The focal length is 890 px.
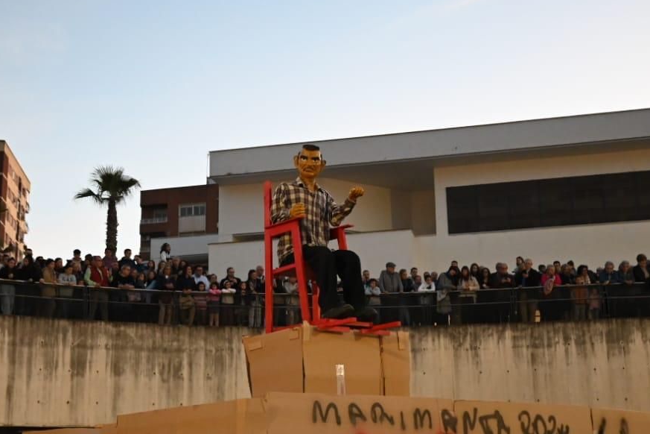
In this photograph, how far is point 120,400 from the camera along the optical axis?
61.4ft

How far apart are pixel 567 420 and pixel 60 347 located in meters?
13.4

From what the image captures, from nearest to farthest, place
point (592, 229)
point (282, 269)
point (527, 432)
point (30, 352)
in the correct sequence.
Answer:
point (527, 432)
point (282, 269)
point (30, 352)
point (592, 229)

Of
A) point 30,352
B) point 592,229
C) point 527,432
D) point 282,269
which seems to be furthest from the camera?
point 592,229

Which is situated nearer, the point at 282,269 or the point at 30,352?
the point at 282,269

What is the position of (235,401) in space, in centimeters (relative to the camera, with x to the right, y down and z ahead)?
(-55, 113, 539)

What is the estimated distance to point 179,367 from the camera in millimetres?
19225

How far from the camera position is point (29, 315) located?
18095 mm

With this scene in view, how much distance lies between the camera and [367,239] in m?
29.8

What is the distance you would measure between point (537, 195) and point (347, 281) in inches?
916

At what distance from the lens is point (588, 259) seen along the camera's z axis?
29.0 meters

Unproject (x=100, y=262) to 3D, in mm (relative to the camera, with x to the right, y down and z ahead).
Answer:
(-5161, 1054, 20219)

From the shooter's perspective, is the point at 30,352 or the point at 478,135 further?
the point at 478,135

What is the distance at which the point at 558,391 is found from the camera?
19493mm

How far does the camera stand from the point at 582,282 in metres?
20.3

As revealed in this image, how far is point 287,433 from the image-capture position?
18.0 feet

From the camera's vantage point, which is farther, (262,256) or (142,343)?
(262,256)

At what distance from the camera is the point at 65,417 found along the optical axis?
18.1 metres

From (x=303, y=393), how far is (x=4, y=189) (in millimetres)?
75191

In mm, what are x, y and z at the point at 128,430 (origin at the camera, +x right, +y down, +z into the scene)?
(-1418, 1539, 6321)

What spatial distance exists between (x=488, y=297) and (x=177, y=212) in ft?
148

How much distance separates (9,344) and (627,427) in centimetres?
1351

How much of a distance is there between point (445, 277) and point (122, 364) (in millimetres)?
7982
